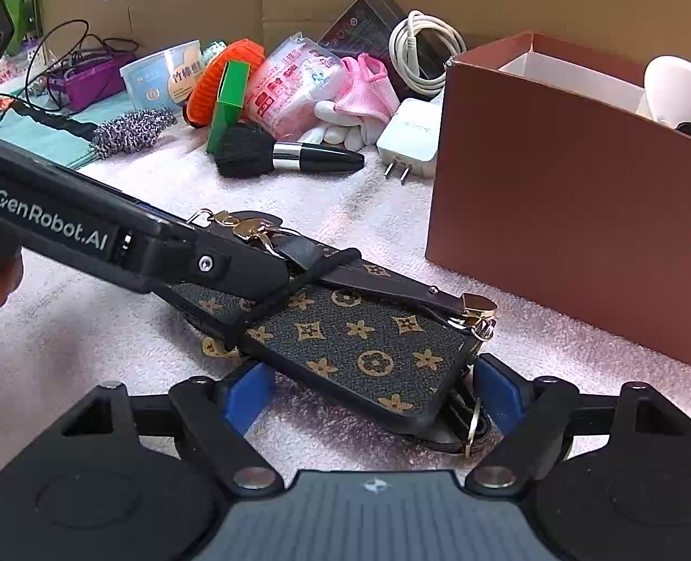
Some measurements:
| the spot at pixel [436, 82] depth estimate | 11.6in |
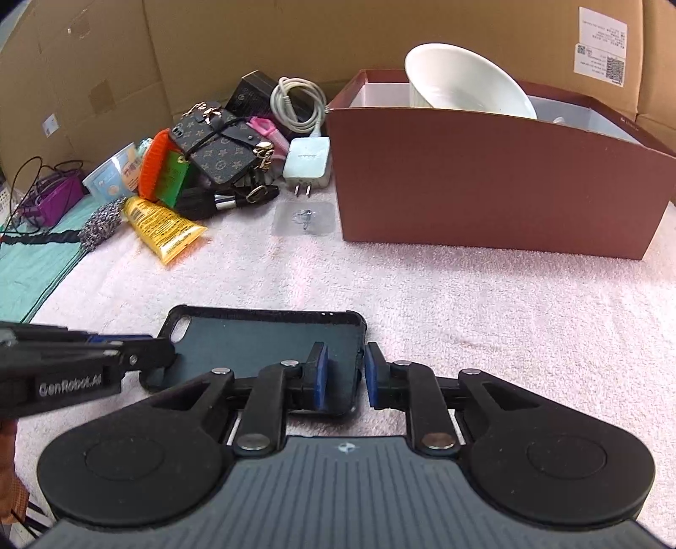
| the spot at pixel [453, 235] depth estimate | 8.6in |
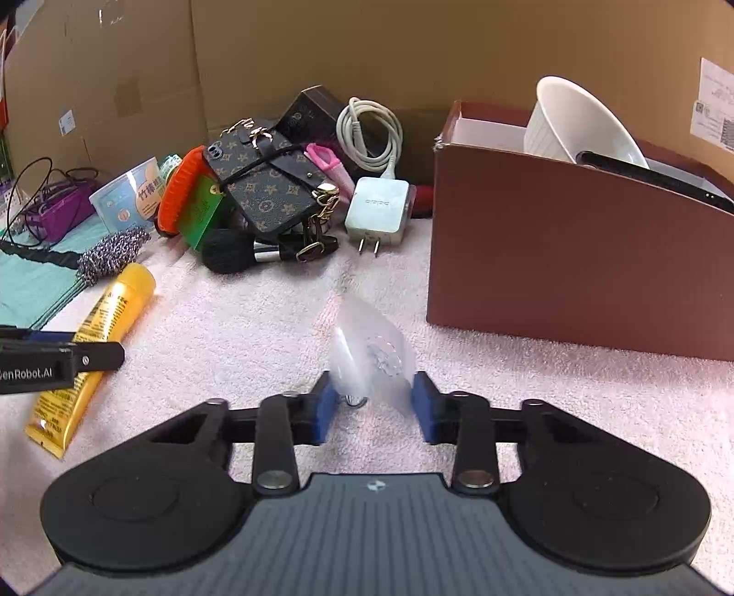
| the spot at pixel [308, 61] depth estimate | 10.9in |
